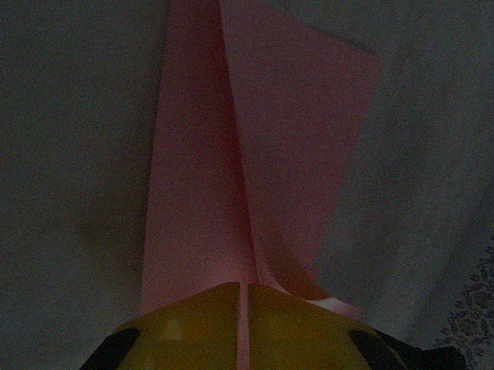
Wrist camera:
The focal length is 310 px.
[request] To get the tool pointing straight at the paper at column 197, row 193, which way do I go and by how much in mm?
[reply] 13 millimetres left, 33 millimetres up
